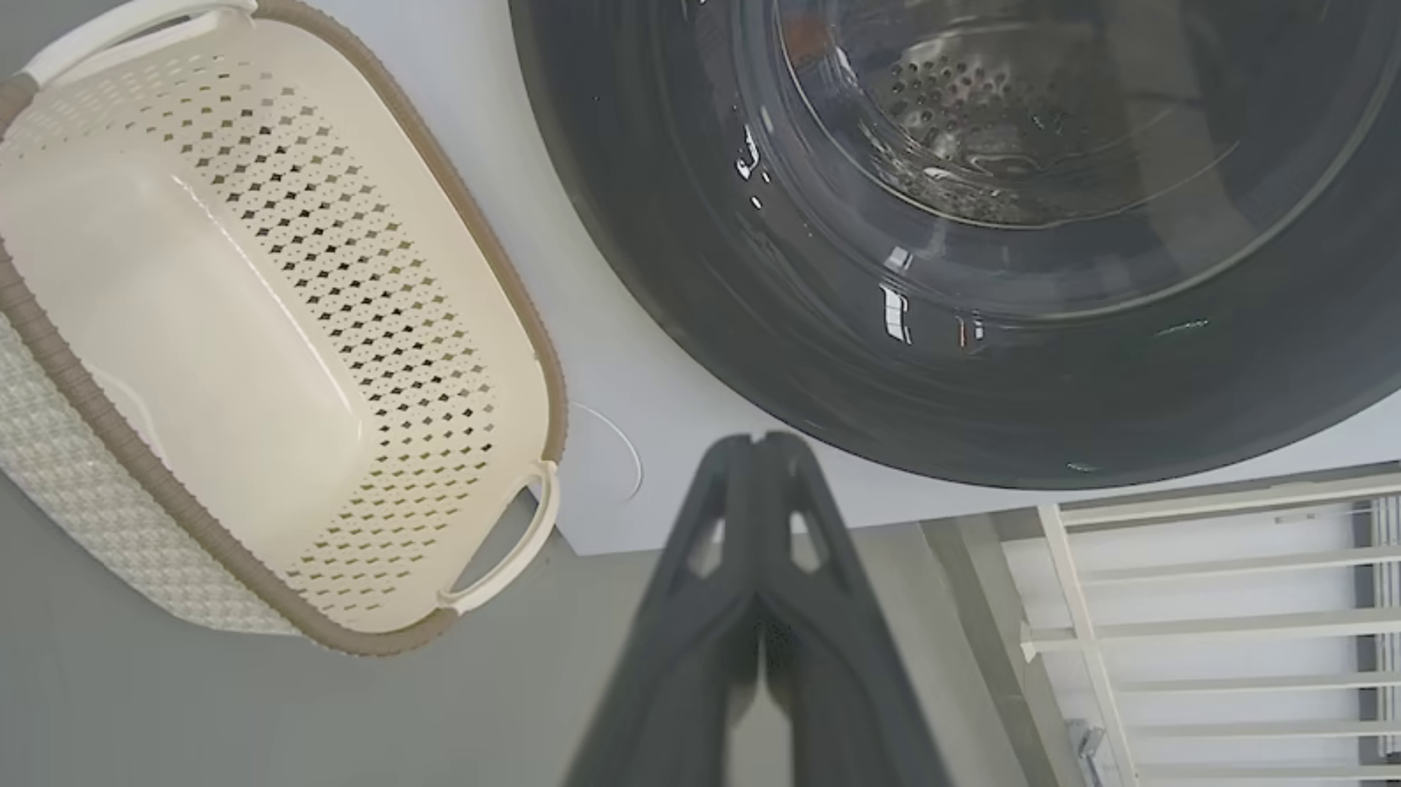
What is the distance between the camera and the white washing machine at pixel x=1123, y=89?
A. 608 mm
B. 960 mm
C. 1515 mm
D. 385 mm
D
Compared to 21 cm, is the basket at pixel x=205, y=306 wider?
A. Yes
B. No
A
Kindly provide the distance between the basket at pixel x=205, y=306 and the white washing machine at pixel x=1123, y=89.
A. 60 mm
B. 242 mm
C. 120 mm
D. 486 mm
D
